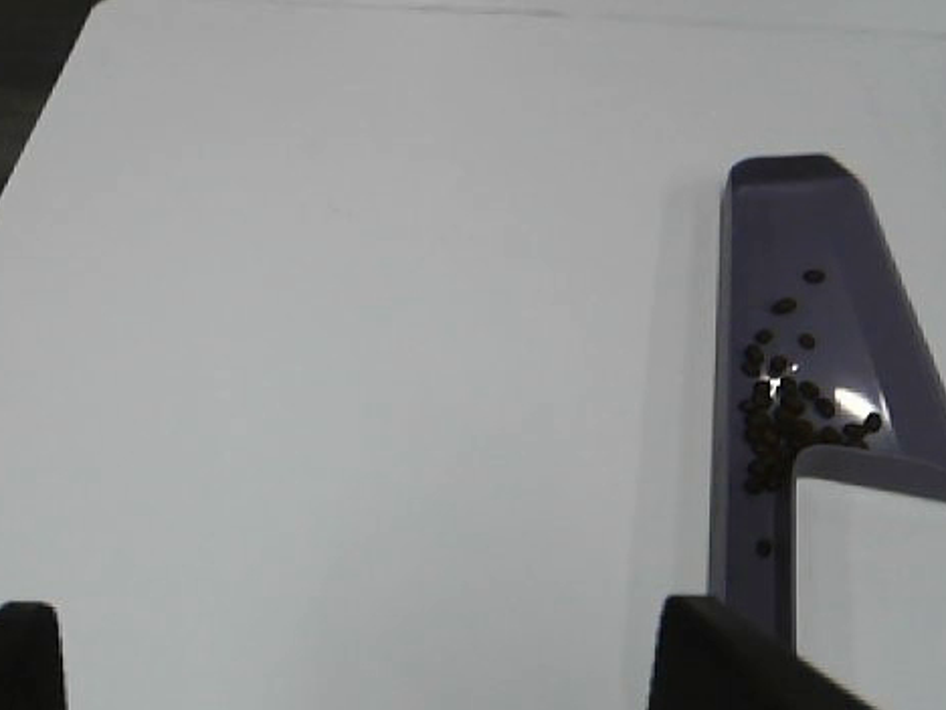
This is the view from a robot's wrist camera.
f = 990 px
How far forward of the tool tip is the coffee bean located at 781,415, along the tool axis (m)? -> 0.317
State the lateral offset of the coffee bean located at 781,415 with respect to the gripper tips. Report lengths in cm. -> right 19.6
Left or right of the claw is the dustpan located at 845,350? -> right
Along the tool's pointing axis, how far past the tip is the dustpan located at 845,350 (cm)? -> 35.0
